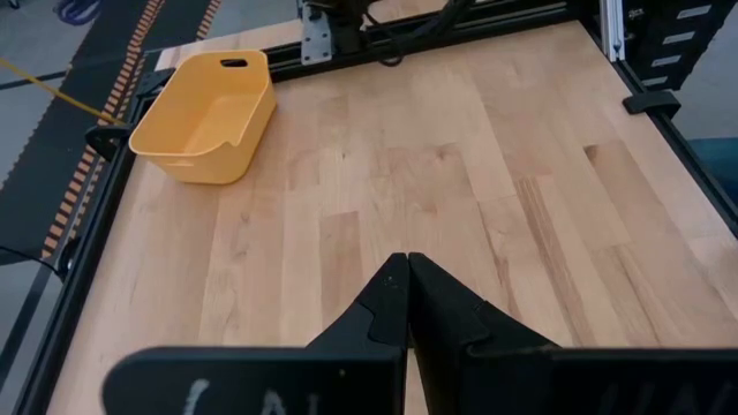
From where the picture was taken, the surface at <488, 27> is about 0.571 m away.
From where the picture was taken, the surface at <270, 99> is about 0.552 m away.
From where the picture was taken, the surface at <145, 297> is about 0.438 m away.
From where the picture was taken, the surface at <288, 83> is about 0.607 m away.
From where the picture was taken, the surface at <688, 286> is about 0.340 m away.
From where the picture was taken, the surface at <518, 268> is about 0.378 m away.
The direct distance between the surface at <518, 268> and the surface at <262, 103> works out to 0.400 m.
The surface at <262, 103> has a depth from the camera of 0.529 m.
